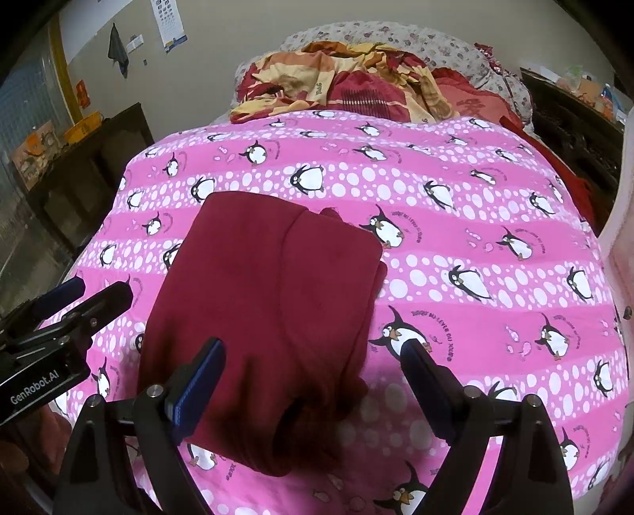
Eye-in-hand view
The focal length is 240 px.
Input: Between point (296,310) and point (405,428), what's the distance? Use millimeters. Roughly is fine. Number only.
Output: 128
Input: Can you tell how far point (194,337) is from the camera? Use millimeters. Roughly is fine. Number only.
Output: 164
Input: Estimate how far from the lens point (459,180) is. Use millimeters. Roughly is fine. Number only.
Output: 301
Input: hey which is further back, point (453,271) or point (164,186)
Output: point (164,186)
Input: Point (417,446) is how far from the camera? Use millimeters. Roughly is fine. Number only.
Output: 140
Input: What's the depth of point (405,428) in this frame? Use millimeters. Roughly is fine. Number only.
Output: 152
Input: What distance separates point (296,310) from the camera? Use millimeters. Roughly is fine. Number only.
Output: 170
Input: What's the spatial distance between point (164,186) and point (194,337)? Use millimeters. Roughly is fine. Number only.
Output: 386
